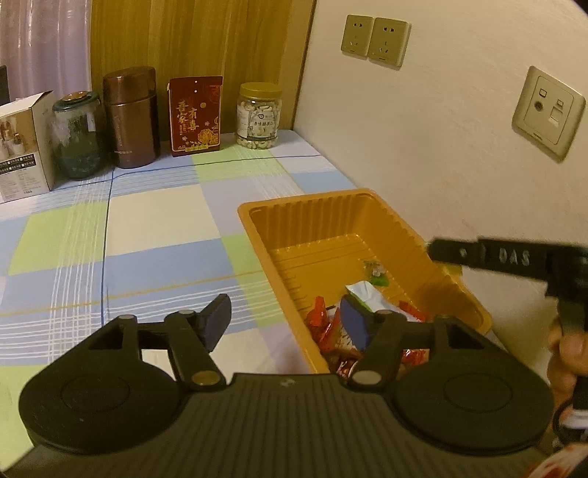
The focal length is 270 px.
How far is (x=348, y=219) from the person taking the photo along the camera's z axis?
0.400 m

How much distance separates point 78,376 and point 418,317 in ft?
1.045

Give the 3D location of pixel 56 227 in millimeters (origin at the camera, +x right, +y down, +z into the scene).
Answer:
(-373, -8, 331)

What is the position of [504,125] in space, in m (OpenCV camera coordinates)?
(0.273, -0.134, 0.243)

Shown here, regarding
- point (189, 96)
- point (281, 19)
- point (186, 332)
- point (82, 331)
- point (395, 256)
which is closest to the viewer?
point (186, 332)

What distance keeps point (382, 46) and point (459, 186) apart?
275mm

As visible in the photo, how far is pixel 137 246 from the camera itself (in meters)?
0.339

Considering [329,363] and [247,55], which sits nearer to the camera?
[329,363]

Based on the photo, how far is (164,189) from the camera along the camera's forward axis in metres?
0.442

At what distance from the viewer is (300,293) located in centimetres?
31.9

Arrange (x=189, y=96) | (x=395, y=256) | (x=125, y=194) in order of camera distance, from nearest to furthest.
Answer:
(x=395, y=256), (x=125, y=194), (x=189, y=96)

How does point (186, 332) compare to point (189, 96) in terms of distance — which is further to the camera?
point (189, 96)

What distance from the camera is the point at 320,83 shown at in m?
0.569

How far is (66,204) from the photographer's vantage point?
1.232ft

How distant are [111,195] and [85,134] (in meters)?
0.138

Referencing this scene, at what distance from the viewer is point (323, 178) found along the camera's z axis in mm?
538

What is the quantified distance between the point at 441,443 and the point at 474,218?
0.368 meters

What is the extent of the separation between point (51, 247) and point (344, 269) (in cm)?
43.6

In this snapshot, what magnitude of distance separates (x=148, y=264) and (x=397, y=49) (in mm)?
498

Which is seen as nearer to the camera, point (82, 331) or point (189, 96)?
point (82, 331)

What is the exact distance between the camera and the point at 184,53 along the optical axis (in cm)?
46.5

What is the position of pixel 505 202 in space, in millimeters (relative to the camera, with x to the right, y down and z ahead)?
(280, -39, 267)

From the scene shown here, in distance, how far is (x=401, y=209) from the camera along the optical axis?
444 millimetres
